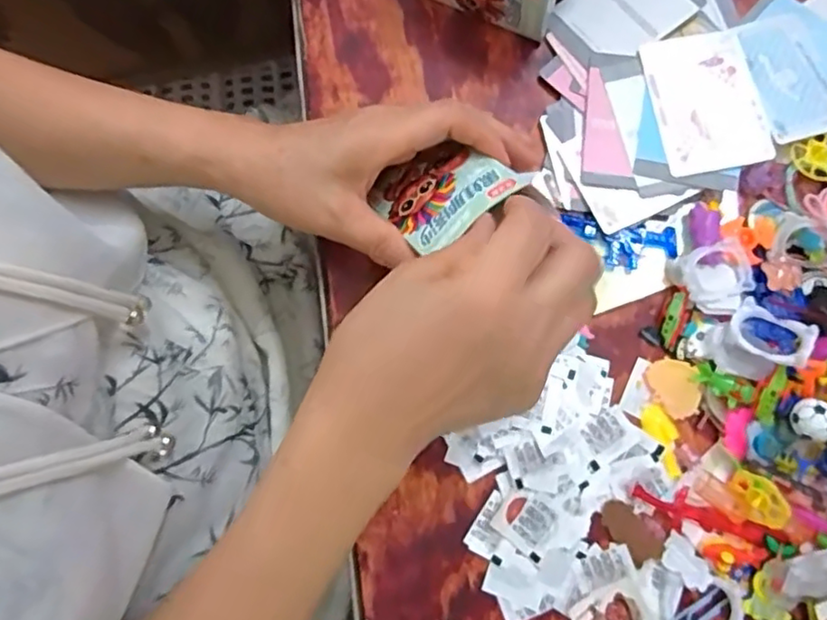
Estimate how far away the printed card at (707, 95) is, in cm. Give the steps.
Endpoints: (690, 35), (726, 171)
Real size ≈ 8.7 cm
Apparent size = √((726 - 690)² + (171 - 35)²) = 141 px
Focal length ≈ 640 px
Depth = focal length × real size / apparent size = 640 × 8.7 / 141 = 39.5 cm
